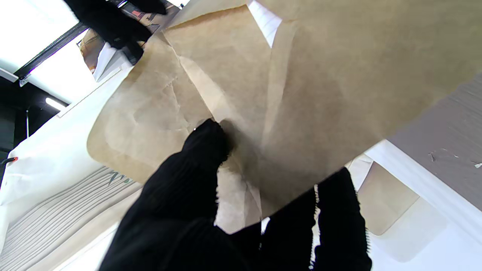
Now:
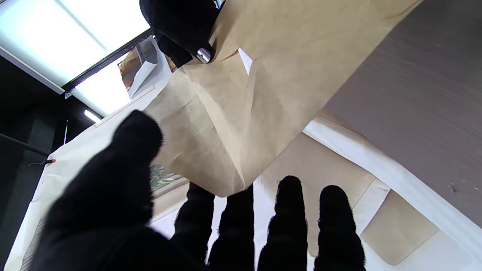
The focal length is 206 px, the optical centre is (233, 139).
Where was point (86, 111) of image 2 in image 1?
[47, 99]
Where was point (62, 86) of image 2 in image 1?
[15, 73]
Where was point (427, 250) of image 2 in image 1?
[409, 217]
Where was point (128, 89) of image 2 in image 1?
[93, 71]
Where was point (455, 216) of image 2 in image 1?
[434, 184]
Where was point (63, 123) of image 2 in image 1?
[23, 114]
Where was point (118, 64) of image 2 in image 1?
[77, 43]
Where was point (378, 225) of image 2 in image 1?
[363, 198]
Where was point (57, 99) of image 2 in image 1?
[11, 88]
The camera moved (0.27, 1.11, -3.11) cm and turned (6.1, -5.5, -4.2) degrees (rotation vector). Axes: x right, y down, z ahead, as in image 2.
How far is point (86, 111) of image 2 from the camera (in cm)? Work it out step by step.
Same point in image 1: (47, 99)
Lens distortion: small
Without the rotation = (47, 99) rotated by (-6.1, 5.5, 4.2) degrees = (85, 112)
Shift in x = 85 - 86 = -1 px, too small to triangulate
Depth by eye ≈ 281.3 cm
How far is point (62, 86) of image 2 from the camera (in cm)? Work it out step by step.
Same point in image 1: (15, 73)
Lens distortion: too large to triangulate
Depth by eye ≈ 253.7 cm
